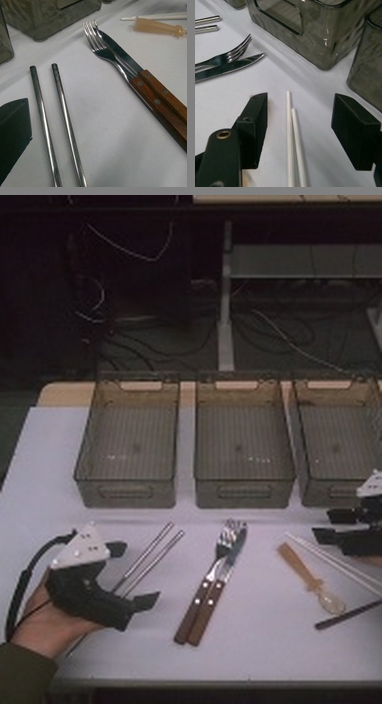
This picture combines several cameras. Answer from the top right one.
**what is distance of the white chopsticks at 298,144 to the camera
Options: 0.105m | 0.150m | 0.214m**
0.150m

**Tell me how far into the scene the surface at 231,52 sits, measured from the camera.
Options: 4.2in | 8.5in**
8.5in

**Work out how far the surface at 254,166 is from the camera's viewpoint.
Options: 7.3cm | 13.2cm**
7.3cm

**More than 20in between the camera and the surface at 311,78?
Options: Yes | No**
No

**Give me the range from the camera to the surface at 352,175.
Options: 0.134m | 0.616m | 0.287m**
0.134m

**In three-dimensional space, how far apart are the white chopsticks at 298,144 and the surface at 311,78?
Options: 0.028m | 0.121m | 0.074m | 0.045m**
0.074m

